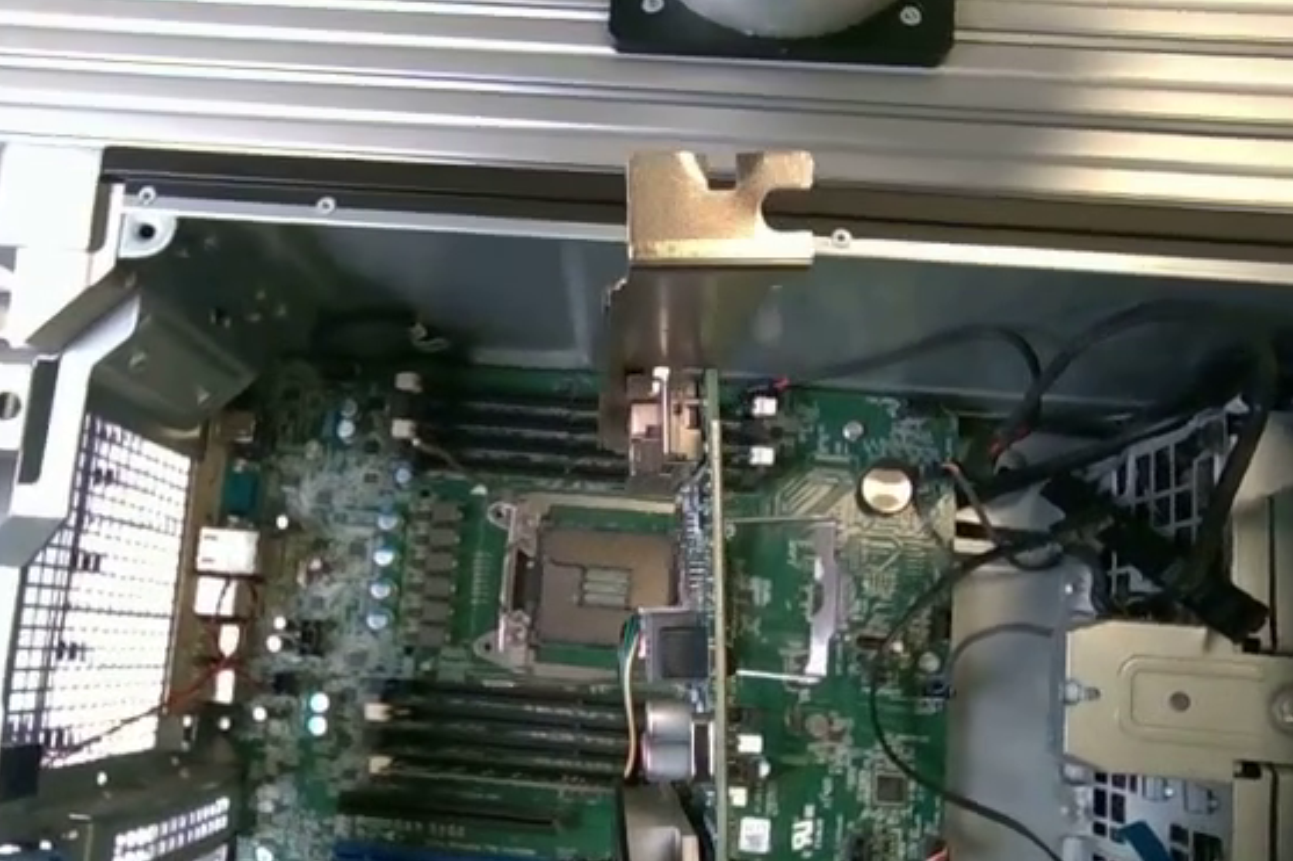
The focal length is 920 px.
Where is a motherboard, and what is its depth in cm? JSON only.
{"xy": [456, 572], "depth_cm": 38.3}
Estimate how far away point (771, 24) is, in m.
0.414
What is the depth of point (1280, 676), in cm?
28.5
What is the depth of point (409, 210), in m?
0.245
